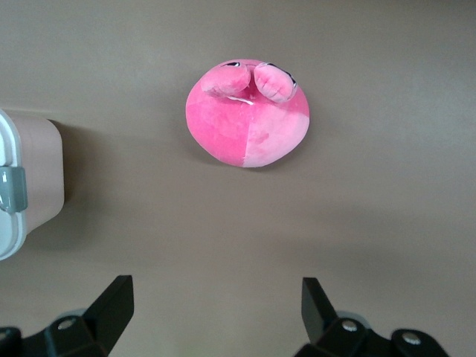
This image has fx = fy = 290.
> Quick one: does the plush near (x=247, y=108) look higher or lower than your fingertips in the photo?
higher
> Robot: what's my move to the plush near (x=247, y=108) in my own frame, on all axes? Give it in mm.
right: 23 mm, up: 127 mm, forward: 228 mm
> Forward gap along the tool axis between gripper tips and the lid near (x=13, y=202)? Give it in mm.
roughly 238 mm
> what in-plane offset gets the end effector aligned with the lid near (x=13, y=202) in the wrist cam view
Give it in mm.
left: 302 mm, up: 0 mm
